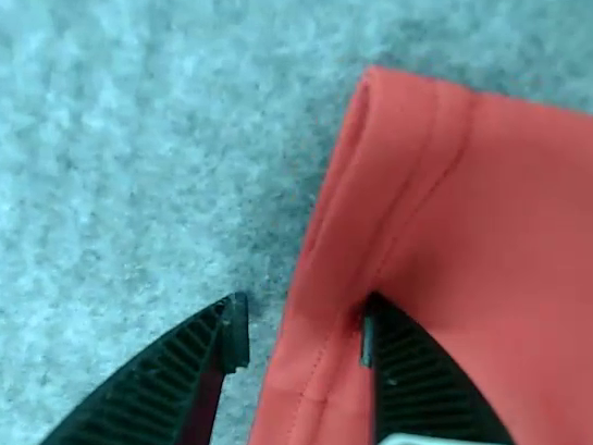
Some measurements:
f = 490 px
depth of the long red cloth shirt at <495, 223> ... 0.108 m
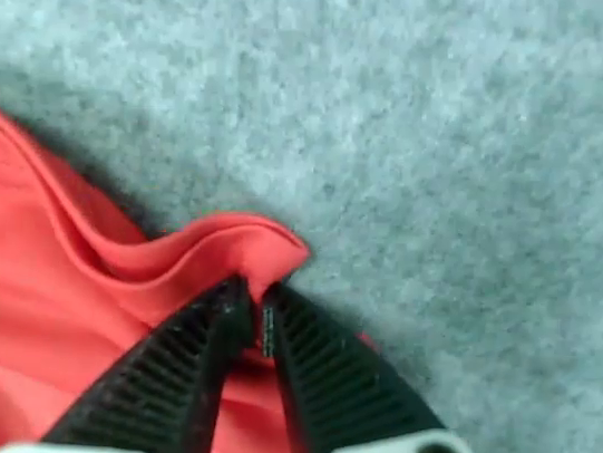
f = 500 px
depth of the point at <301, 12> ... 0.091 m
